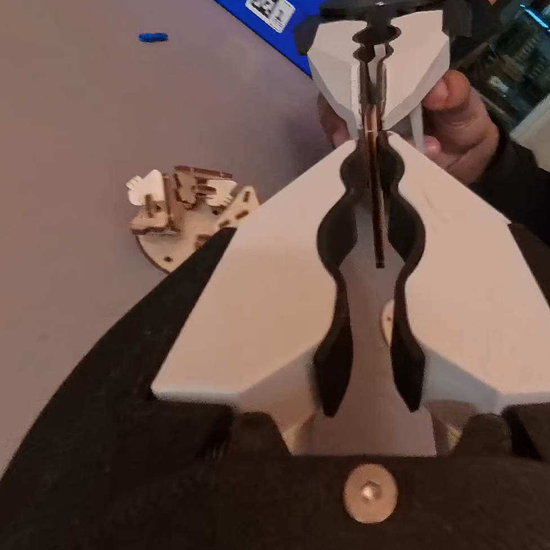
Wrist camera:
Can you tell how far the spot at [517, 496] is from the camera? -> The distance from the camera to the spot at [517, 496] is 2.0 inches.
Who is nearer to the camera, the spot at [328, 72] or the spot at [514, 395]? -> In this photo, of the spot at [328, 72] and the spot at [514, 395], the one closer to the camera is the spot at [514, 395].
From the viewpoint of this shot, is the spot at [6, 508] under 5 inches away? -> Yes
How much greater is the camera distance to the spot at [88, 290] than to the spot at [330, 275]? -> The distance from the camera to the spot at [88, 290] exceeds that to the spot at [330, 275] by 4.6 inches.
If you measured straight from the spot at [330, 275] to the spot at [377, 13] with a ruler, what would you get? -> The spot at [330, 275] and the spot at [377, 13] sit about 7.4 inches from each other.
I need to know: is the spot at [377, 13] over 6.3 inches from the camera? -> Yes
How far off is the spot at [6, 508] from the spot at [328, 72]? -> Measured point to point, the spot at [328, 72] and the spot at [6, 508] are 6.0 inches apart.
Measure how far the spot at [514, 395] and the spot at [88, 290] are from each other. -> The real-world distance between the spot at [514, 395] and the spot at [88, 290] is approximately 6.9 inches.
